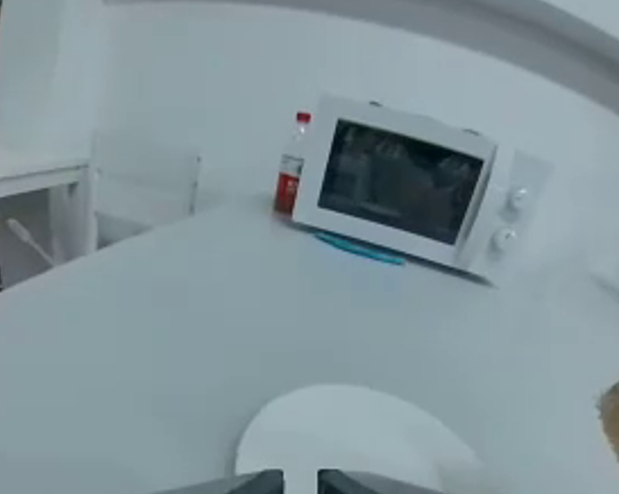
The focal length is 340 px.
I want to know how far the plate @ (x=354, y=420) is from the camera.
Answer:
approximately 8.3in
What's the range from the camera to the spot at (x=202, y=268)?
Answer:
approximately 16.0in
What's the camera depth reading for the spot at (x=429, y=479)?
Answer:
approximately 6.9in
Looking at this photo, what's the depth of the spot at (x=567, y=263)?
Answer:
approximately 39.3in
